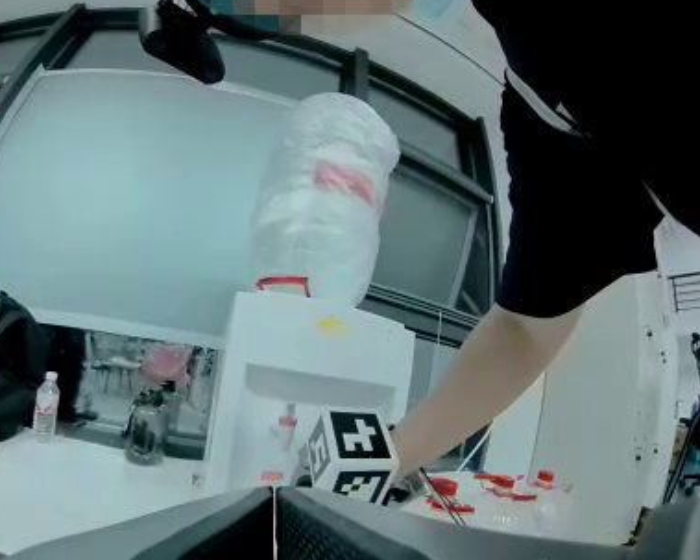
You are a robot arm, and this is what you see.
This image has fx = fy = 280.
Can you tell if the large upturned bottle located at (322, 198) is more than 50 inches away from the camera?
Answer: no
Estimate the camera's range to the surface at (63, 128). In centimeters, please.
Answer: 86.3 centimeters
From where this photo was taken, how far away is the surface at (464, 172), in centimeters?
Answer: 177.9 centimeters
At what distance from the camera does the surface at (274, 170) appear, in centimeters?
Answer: 58.3 centimeters
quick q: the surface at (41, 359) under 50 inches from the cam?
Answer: yes
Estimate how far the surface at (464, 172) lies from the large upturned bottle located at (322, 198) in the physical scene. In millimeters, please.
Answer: 1551 millimeters
